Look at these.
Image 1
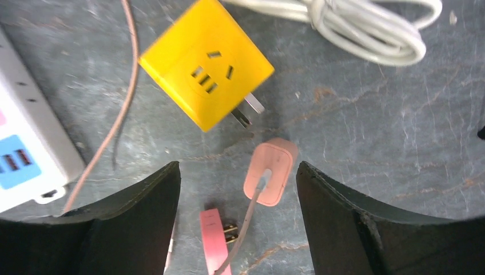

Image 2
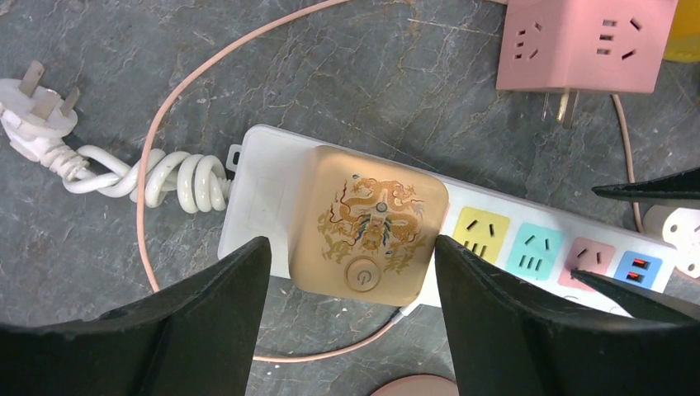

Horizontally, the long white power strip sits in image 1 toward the left.
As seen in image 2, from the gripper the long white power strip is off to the right.
